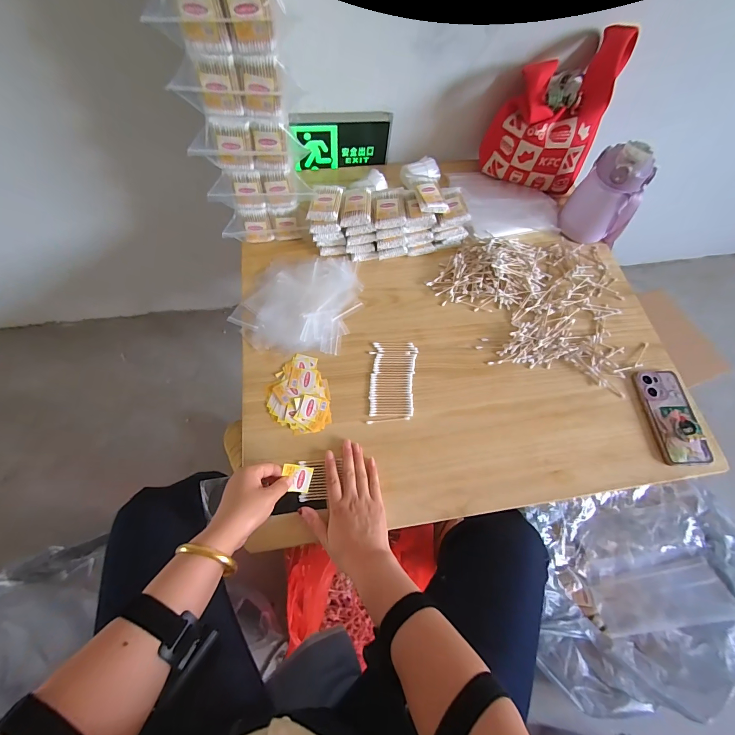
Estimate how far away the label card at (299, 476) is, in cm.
50.0
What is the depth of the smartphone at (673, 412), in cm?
57.9
